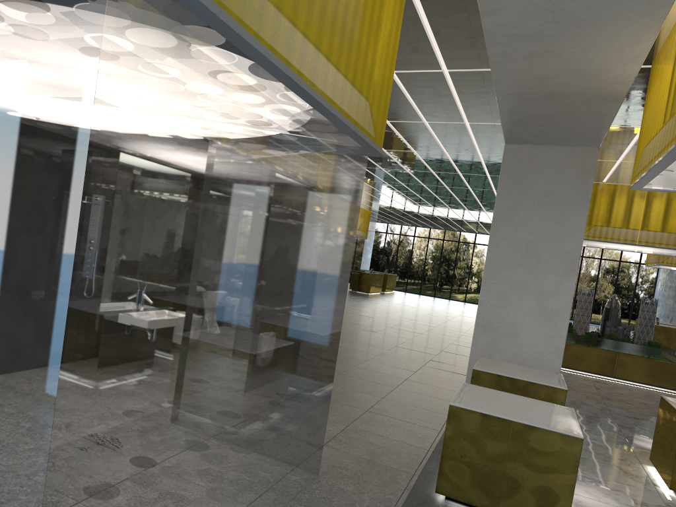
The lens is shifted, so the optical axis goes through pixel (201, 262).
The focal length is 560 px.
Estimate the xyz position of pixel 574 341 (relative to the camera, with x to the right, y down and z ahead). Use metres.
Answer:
(11.92, 2.55, 18.03)

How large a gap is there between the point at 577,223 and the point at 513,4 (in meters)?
6.97

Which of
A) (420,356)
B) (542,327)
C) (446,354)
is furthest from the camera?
(446,354)

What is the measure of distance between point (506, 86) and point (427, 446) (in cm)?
537

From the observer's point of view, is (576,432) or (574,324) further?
(574,324)

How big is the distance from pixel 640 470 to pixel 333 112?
8.19m

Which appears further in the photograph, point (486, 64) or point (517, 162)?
point (517, 162)

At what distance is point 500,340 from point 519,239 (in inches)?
82.7

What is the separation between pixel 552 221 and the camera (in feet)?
36.5

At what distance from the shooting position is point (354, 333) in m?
19.2

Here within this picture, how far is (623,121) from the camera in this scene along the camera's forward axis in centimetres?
1067

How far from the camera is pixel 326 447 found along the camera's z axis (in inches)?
304

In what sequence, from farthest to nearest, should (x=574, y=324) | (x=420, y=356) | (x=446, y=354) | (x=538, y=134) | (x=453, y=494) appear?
1. (x=574, y=324)
2. (x=446, y=354)
3. (x=420, y=356)
4. (x=538, y=134)
5. (x=453, y=494)

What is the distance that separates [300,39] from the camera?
4149 mm

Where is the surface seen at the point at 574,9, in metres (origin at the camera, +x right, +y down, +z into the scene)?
(3.67, -2.48, 5.53)

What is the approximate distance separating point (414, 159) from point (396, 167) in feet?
6.57

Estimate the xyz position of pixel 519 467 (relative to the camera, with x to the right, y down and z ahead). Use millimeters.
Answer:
(3419, 2204, 6058)

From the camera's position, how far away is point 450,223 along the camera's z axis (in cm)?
4083

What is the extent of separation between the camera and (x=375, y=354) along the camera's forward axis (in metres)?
15.7

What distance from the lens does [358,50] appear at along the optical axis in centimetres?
531

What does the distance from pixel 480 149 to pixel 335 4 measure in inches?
475

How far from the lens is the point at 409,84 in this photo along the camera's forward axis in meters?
10.3

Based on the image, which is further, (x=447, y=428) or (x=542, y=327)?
(x=542, y=327)
